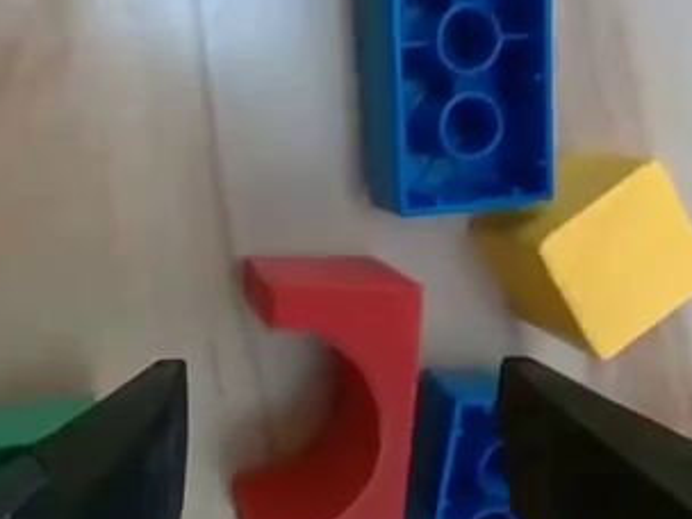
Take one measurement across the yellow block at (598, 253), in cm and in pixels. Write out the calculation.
Actual size ~ 3.2 cm
Edge pixels: (558, 196), (650, 327)
Size in the image = sqrt((650 - 558)**2 + (327 - 196)**2) = 160 px
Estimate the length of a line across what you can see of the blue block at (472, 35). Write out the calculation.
Actual size ~ 3.7 cm
Edge pixels: (356, 35), (552, 35)
Size in the image = 552 - 356 = 196 px
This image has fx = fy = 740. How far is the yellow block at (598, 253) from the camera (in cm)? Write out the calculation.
Distance from the camera = focal length * actual size / size in the image = 740 * 3.2 / 160 = 14.8 cm
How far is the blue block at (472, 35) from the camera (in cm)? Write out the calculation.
Distance from the camera = focal length * actual size / size in the image = 740 * 3.7 / 196 = 14.0 cm
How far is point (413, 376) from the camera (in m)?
0.140
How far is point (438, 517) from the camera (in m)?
0.151
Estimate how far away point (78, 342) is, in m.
0.157
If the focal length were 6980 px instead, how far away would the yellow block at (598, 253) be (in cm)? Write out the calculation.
Distance from the camera = focal length * actual size / size in the image = 6980 * 3.2 / 160 = 139.6 cm
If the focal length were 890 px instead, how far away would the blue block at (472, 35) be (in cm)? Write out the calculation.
Distance from the camera = focal length * actual size / size in the image = 890 * 3.7 / 196 = 16.8 cm
